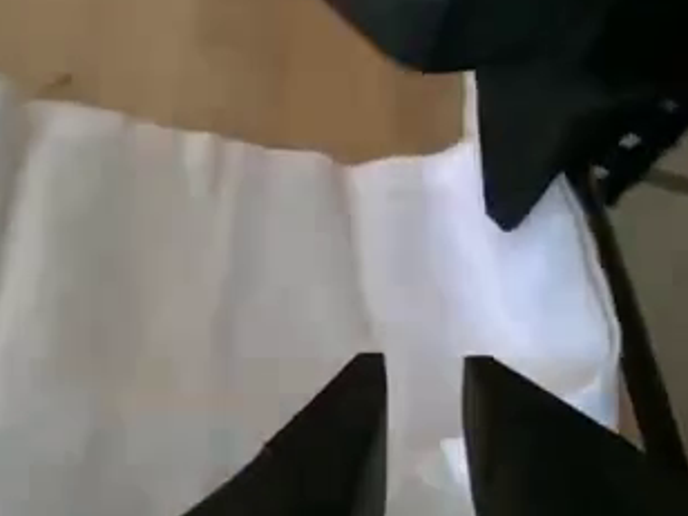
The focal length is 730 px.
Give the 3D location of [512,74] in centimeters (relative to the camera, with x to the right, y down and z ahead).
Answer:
(4.4, -4.8, 19.0)

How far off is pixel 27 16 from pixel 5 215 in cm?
10.8

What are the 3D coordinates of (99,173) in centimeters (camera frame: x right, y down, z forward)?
(-8.9, -3.1, 26.4)

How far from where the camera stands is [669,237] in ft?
5.694

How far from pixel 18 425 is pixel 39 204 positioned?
3.19 inches

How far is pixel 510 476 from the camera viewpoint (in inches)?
3.17

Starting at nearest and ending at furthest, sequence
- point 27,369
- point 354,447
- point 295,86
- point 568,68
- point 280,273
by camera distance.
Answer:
1. point 354,447
2. point 568,68
3. point 27,369
4. point 280,273
5. point 295,86

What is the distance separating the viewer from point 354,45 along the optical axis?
37.8cm

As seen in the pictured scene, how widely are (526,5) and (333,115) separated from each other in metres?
0.209

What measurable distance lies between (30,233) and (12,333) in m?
0.039

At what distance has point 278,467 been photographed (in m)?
0.069

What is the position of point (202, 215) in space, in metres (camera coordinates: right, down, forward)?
(-0.053, -0.016, 0.270)

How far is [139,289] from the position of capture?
9.49 inches

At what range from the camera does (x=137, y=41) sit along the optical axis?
1.040 ft

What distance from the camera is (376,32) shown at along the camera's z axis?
0.120 metres

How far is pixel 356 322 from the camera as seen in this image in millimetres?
265

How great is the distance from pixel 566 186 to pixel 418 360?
0.084 meters

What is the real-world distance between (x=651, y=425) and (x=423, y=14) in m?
0.220

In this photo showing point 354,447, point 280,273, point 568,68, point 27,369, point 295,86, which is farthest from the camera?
point 295,86

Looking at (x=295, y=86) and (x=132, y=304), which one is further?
(x=295, y=86)

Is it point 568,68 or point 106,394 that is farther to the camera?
point 106,394

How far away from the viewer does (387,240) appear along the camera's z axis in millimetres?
298

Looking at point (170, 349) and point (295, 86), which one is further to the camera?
point (295, 86)
